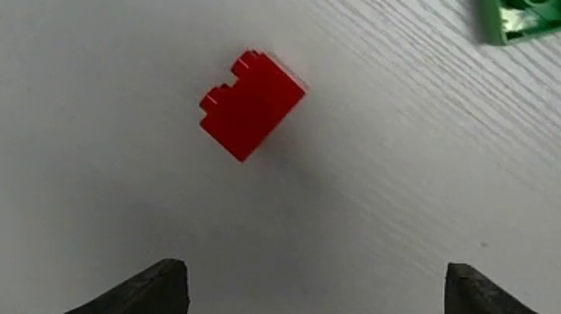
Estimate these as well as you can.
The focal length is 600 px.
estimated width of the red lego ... 2 cm
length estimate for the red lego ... 3 cm
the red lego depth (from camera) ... 20 cm
